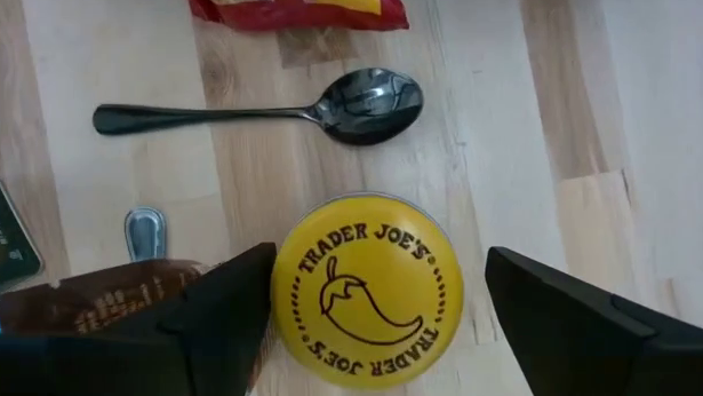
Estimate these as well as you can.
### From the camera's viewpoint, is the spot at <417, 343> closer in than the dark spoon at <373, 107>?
Yes.

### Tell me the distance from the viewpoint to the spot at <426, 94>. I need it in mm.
200 millimeters.

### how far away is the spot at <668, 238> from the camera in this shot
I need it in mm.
200 millimeters.

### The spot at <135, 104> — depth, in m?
0.199 meters.

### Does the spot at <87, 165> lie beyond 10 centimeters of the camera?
Yes.

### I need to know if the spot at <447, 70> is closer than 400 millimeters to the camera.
Yes.

